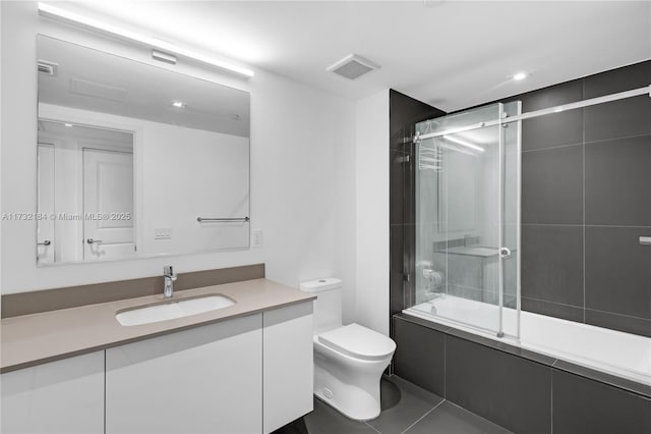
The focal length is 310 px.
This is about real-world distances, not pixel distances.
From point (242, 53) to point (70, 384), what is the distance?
1.88m

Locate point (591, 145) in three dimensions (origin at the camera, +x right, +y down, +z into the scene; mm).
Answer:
(1971, -531, 2324)

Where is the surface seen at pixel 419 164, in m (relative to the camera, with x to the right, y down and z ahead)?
(0.81, -0.45, 2.70)

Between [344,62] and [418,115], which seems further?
[418,115]

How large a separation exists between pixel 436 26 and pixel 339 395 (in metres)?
2.32

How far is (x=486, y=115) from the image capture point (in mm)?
2211

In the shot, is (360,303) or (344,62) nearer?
(344,62)

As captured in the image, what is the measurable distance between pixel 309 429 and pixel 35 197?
190cm

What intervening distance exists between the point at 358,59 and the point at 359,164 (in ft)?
3.08

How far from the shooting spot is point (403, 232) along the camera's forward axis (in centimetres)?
267

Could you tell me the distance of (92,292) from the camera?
61.1 inches

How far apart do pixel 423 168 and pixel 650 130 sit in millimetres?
1460

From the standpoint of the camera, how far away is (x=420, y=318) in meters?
2.50

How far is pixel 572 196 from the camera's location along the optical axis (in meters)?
2.42

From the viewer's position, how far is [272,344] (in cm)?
159

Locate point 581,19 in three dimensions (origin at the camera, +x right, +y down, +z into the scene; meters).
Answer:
(1.34, -1.03, 1.64)

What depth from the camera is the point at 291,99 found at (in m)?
2.36

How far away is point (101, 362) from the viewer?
44.3 inches

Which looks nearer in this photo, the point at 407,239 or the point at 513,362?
the point at 513,362

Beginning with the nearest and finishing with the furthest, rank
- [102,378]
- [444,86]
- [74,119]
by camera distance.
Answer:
[102,378] < [74,119] < [444,86]

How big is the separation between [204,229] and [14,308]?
2.95 ft

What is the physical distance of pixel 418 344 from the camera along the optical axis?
2377 mm

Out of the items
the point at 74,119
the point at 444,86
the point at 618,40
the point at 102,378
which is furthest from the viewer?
the point at 444,86
